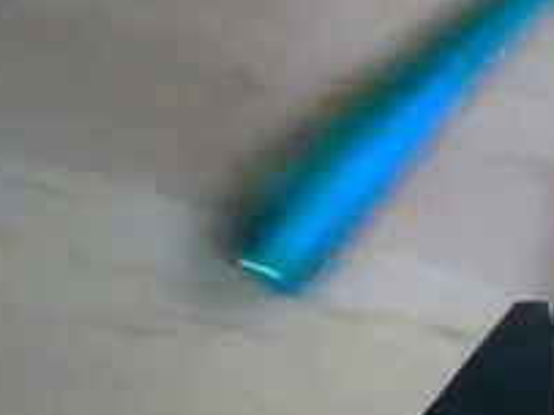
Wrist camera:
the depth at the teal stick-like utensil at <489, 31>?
roughly 0.126 m

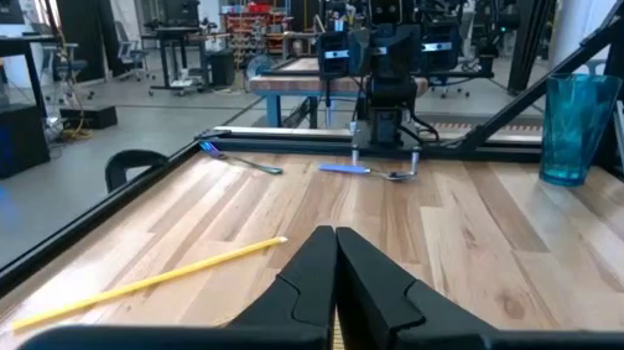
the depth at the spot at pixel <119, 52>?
roughly 5.256 m

